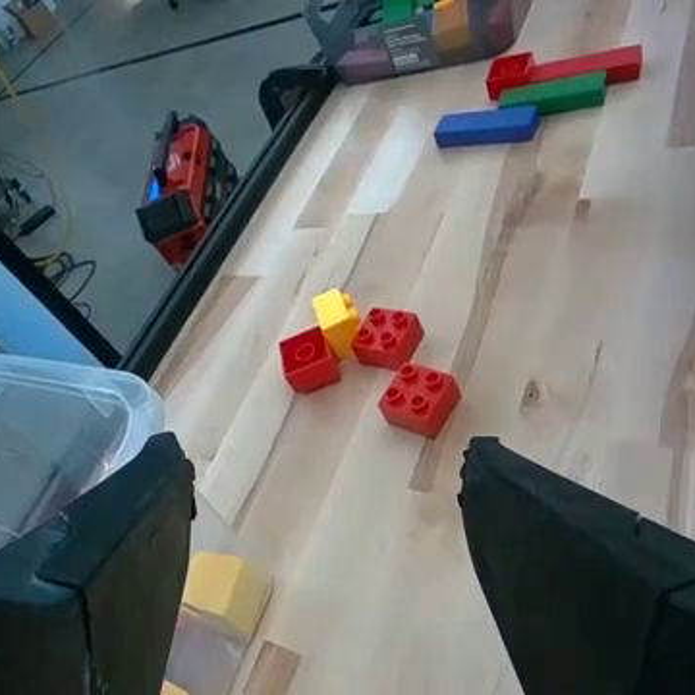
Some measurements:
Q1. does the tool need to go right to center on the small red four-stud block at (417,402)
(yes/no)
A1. yes

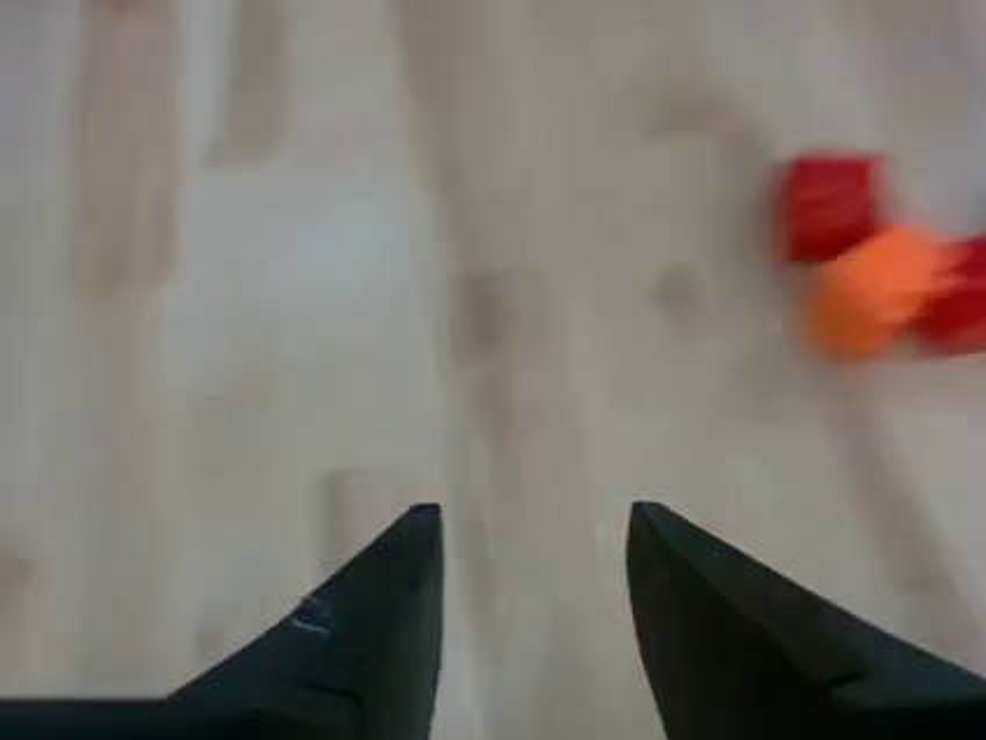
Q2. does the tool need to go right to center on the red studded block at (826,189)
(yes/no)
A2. yes

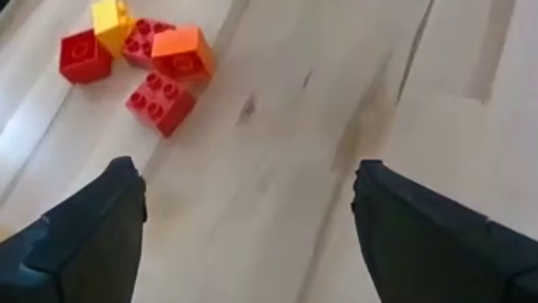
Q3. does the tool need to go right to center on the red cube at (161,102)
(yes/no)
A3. no

